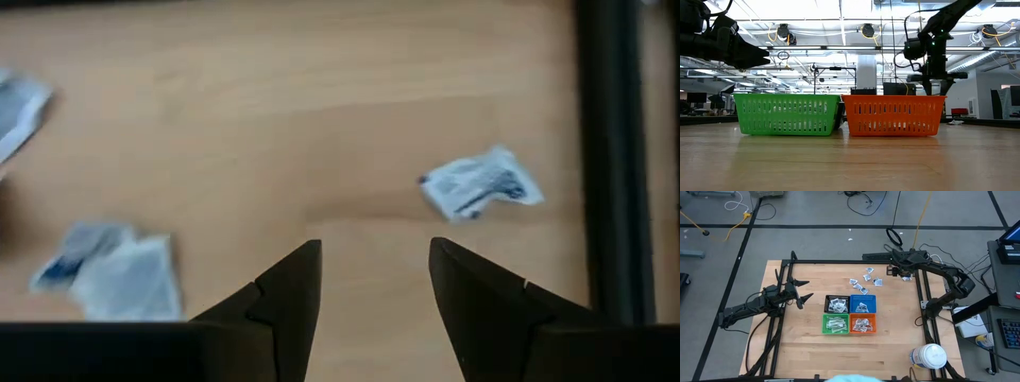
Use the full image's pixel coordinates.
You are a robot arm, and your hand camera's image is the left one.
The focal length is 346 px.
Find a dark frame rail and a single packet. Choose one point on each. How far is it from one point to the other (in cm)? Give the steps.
Dark frame rail: at (610, 160), depth ≈ 18.4 cm
Single packet: at (480, 183), depth ≈ 18.8 cm
Difference in the image plane ≈ 7.0 cm
Depth difference = 18.8 - 18.4 = 0.4 cm
Total distance = √(difference in the image plane² + depth difference²) = √(7.0² + 0.4²) = 7.0 cm
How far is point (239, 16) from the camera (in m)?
0.180
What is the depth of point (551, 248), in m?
0.193
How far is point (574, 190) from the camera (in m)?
0.192
